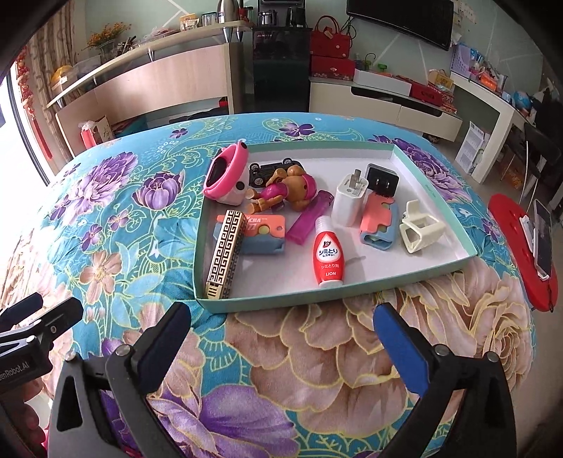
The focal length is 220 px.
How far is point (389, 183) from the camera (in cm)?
21.9
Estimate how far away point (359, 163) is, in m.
0.309
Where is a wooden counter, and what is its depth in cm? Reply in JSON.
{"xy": [169, 80], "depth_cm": 102.6}
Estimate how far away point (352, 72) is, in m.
1.077
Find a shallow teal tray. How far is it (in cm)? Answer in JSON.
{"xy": [457, 262], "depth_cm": 16.5}
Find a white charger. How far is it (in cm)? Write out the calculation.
Position in the image: (350, 201)
Endpoints: (335, 193), (363, 201)
Span in pixels = sqrt((363 - 335)^2 + (201 - 193)^2) = 29 px
True span: about 2.9 cm
Distance from the camera = focal length * true span / span in pixels = 220 * 2.9 / 29 = 22.0 cm
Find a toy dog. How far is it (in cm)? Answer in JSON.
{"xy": [288, 189], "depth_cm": 22.0}
